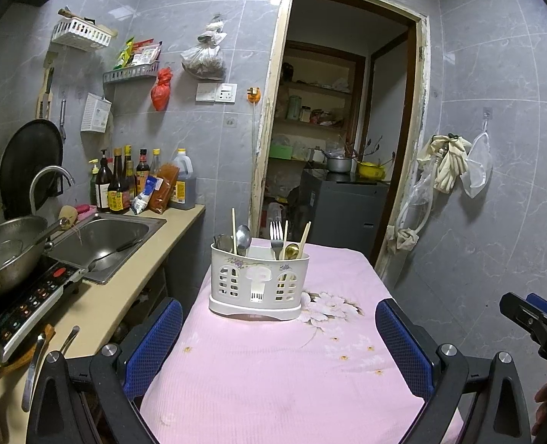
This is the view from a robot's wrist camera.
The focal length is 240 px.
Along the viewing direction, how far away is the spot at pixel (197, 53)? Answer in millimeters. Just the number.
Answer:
724
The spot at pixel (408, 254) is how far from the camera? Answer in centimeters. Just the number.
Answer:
111.3
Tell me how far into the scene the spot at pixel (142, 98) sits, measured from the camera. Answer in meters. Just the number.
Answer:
0.850
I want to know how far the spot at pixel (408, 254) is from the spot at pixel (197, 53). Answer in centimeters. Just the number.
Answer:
138.8
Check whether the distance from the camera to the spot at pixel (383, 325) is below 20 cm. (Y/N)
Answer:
Y
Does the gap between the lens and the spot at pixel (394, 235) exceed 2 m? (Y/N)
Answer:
N
